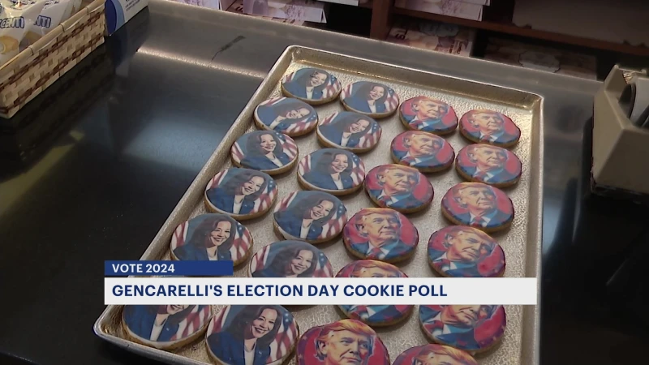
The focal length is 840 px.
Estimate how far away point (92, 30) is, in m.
1.169
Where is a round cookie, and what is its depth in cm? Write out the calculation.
Location: (169, 324)
Edge pixels: (122, 325), (208, 322)
Span in pixels = sqrt((208 - 122)**2 + (325 - 322)**2) = 86 px
Real span ~ 8.5 cm
Depth = focal length * real span / span in pixels = 840 * 8.5 / 86 = 83.0 cm
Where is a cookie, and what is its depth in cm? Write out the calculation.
Location: (464, 325)
Edge pixels: (419, 322), (504, 328)
Span in pixels = sqrt((504 - 419)**2 + (328 - 322)**2) = 85 px
Real span ~ 8.5 cm
Depth = focal length * real span / span in pixels = 840 * 8.5 / 85 = 84.0 cm
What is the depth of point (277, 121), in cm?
107.6
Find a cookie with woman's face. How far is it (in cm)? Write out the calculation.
Location: (311, 86)
Edge pixels: (281, 83), (341, 88)
Span in pixels = sqrt((341 - 281)**2 + (88 - 83)**2) = 60 px
Real span ~ 8.2 cm
Depth = focal length * real span / span in pixels = 840 * 8.2 / 60 = 114.8 cm
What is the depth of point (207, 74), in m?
1.190
